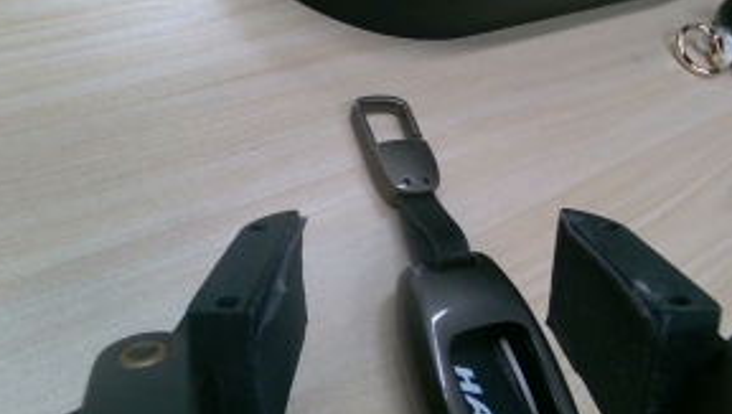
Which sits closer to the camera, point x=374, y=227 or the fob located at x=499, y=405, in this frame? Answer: the fob located at x=499, y=405
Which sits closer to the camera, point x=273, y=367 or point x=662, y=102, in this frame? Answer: point x=273, y=367
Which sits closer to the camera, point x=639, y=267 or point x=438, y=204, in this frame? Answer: point x=639, y=267
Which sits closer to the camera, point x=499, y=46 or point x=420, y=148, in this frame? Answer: point x=420, y=148
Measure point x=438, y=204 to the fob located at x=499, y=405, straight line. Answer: roughly 6.1 cm
